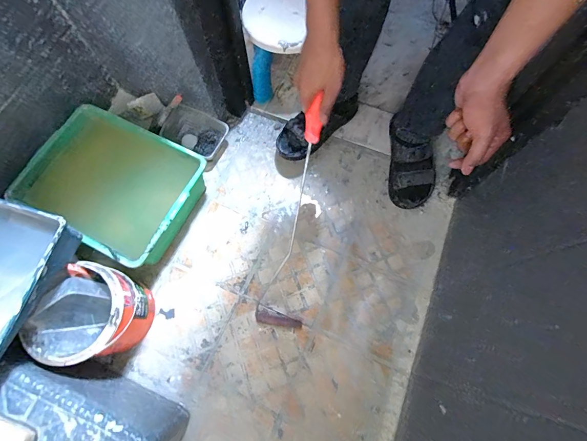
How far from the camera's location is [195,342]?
2.455ft

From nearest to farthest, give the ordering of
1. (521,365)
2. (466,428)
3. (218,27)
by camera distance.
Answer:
(521,365) < (466,428) < (218,27)

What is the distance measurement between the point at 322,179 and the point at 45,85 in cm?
73.6

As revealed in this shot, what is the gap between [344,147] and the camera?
909mm

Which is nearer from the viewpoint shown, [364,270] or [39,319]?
[39,319]

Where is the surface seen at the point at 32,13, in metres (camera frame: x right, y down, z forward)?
(-0.575, -0.456, 0.681)

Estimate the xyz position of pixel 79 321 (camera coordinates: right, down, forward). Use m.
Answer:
(-0.464, 0.218, 0.671)

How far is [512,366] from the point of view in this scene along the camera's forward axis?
0.404m

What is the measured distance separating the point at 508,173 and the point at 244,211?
2.025ft

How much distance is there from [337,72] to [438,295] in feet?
1.731

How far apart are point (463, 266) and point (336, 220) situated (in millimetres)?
323

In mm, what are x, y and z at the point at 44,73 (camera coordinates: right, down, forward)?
(-602, -355, 749)

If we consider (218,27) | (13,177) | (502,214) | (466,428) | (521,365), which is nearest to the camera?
(521,365)

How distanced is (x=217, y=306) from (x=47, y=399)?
349 millimetres

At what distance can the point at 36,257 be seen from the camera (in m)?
0.566

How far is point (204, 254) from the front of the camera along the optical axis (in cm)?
82.0

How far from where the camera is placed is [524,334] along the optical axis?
1.344 ft

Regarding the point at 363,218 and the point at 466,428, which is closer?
the point at 466,428

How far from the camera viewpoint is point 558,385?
0.330 metres

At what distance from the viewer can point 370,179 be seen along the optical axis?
2.923ft

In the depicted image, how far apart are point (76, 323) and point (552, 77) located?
3.292 ft

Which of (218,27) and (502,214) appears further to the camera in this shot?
(218,27)

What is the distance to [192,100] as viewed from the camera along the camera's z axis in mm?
851
